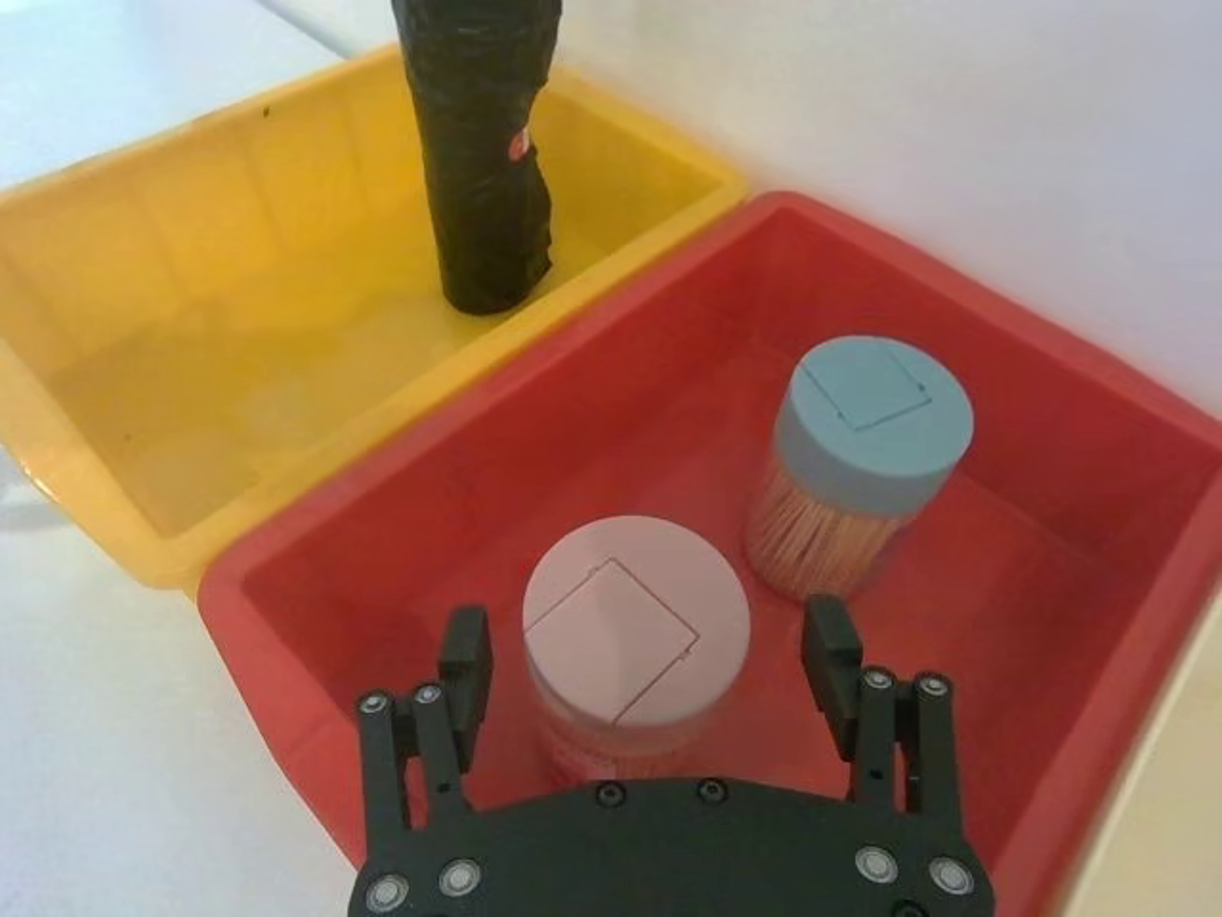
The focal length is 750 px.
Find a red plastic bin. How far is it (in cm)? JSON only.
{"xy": [380, 516], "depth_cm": 20.3}
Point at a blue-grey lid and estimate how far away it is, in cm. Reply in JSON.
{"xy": [881, 411], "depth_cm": 19.9}
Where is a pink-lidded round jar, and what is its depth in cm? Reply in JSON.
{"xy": [631, 642], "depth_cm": 15.6}
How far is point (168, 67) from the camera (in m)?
0.43
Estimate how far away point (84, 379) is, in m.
0.30
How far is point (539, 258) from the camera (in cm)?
32.5
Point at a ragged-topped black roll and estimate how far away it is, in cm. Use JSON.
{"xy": [478, 155], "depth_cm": 26.7}
